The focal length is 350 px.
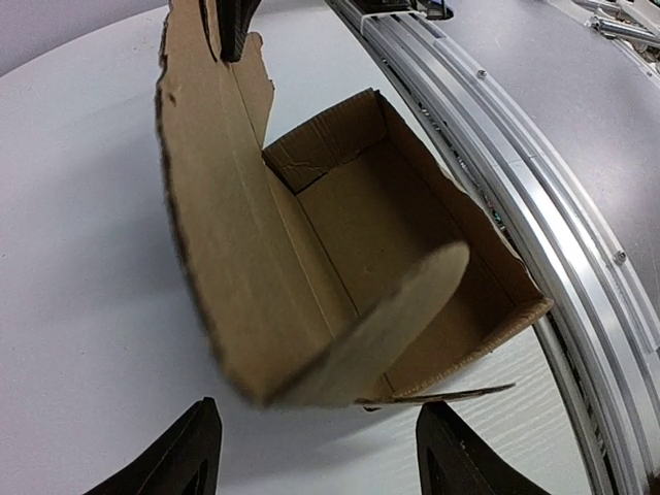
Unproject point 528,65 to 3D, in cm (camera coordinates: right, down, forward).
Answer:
(27.2, -22.9, 36.5)

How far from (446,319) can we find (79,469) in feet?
0.911

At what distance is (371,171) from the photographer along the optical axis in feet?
0.864

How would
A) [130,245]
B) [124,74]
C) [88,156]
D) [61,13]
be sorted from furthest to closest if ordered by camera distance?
[61,13] → [124,74] → [88,156] → [130,245]

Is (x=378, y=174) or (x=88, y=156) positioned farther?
(x=88, y=156)

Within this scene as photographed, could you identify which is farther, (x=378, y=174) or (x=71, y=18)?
(x=71, y=18)

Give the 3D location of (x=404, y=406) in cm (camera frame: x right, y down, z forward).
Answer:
(5.2, 10.2, 19.7)

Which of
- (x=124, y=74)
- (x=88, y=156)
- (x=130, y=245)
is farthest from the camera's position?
(x=124, y=74)

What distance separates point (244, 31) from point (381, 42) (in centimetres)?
28.8

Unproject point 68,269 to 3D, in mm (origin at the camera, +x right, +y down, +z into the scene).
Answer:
(-215, 24, 247)

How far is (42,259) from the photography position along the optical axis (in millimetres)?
252

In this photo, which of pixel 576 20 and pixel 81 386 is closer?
pixel 81 386

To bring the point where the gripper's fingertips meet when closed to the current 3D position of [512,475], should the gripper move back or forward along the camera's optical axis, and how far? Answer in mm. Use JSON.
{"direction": "back", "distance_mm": 39}

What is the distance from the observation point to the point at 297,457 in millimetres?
184

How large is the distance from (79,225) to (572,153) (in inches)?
18.99

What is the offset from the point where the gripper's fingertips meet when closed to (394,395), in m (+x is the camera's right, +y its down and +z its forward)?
(0.045, 0.040, 0.101)

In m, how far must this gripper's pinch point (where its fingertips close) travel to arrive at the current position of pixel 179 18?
0.136

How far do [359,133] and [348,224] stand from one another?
0.069 m

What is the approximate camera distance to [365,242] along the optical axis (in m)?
0.244

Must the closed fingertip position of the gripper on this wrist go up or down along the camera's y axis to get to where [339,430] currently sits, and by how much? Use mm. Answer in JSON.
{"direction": "down", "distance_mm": 62}

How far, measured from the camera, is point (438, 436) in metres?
0.073

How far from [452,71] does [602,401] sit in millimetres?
355

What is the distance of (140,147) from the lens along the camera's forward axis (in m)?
0.311

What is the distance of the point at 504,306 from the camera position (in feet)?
0.679

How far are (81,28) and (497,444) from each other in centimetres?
85.4

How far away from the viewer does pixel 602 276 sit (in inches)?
8.73

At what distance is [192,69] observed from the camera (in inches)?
3.94
